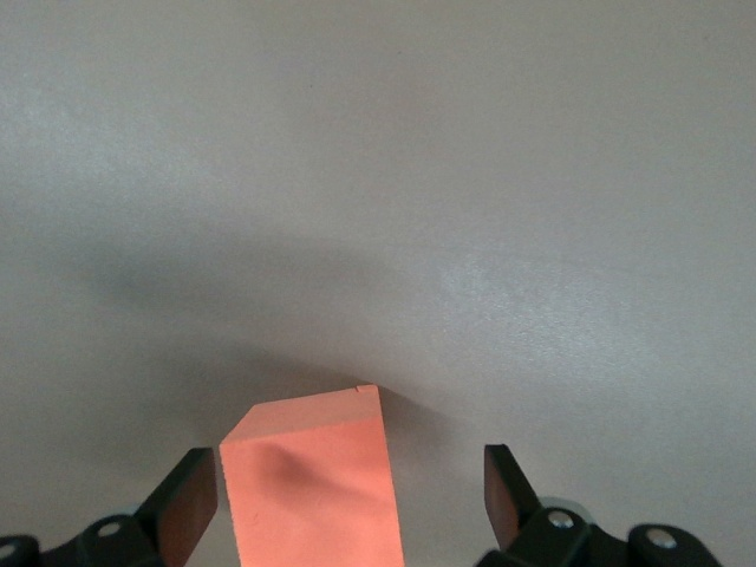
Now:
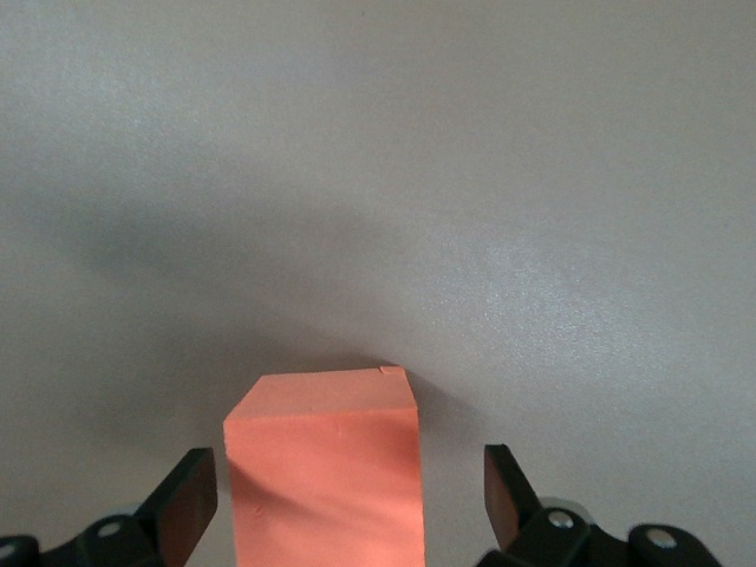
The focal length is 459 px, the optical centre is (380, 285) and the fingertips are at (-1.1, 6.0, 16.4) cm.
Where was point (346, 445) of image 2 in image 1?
[326, 456]
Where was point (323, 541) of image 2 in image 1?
[313, 542]
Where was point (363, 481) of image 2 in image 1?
[343, 487]
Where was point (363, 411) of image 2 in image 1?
[340, 426]
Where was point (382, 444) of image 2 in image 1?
[356, 453]
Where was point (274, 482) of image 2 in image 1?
[267, 491]
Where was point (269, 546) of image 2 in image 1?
[267, 547]
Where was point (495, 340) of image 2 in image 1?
[455, 353]
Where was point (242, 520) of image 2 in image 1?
[241, 526]
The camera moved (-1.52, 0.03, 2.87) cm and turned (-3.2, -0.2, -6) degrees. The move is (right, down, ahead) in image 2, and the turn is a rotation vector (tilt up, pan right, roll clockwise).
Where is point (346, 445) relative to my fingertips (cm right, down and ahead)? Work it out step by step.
Match in image 1: (326, 456)
Lens distortion: small
With the camera's turn undone = (326, 456) rotated by (3.2, 0.2, 6) degrees = (313, 421)
Shift in x = 313 - 346 = -33 px
Pixels from centre = 313 - 380 = -67 px
Depth = (focal length · move right - pixels from centre · move ahead) / shift = (459 · (-1.52) - (-67) · 2.87) / (-33) = (-697.68 - (-192.29)) / (-33) = -505.39 / (-33) = 15.3 cm
Right of the camera = (x - centre x) · depth / focal length = (346 - 380) · 15.3 / 459 = -1.1 cm
Down from the camera = (y - centre y) · depth / focal length = (445 - 285) · 15.3 / 459 = 5.3 cm
From the fingertips = (right, down, depth) - fingertips = (-1.1, 5.3, 15.3) - (-1.1, 6.0, 16.4) = (0.0, -0.7, -1.1) cm
Between the fingers? yes
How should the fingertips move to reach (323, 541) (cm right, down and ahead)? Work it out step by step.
Match in image 1: (313, 542)
Lens distortion: small
With the camera's turn undone = (313, 542) rotated by (3.2, 0.2, 6) degrees = (292, 501)
Shift in y = 501 - 541 = -40 px
Pixels from centre = 501 - 285 = 216 px
Depth = (focal length · move down - pixels from centre · move ahead) / shift = (459 · 0.03 - 216 · 2.87) / (-40) = (13.77 - 619.92) / (-40) = -606.15 / (-40) = 15.2 cm
Right of the camera = (x - centre x) · depth / focal length = (323 - 380) · 15.2 / 459 = -1.9 cm
Down from the camera = (y - centre y) · depth / focal length = (541 - 285) · 15.2 / 459 = 8.5 cm
From the fingertips = (right, down, depth) - fingertips = (-1.9, 8.5, 15.2) - (-1.1, 6.0, 16.4) = (-0.8, 2.5, -1.2) cm
Between the fingers? no
